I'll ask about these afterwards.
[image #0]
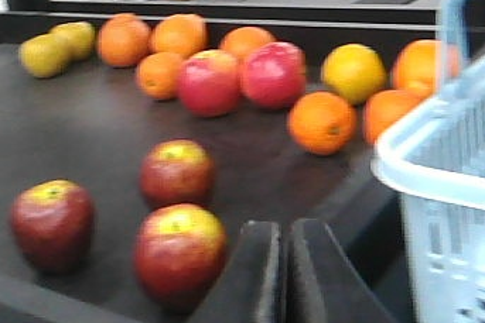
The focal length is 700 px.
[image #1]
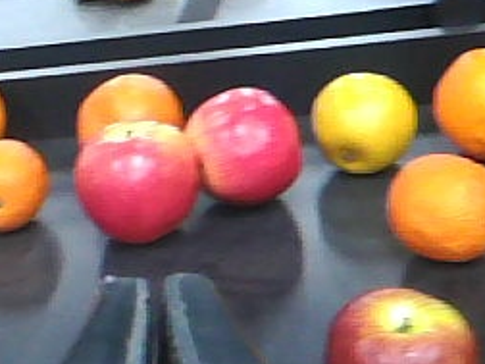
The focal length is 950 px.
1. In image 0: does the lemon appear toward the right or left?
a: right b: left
b: left
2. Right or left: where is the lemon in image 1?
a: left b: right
b: right
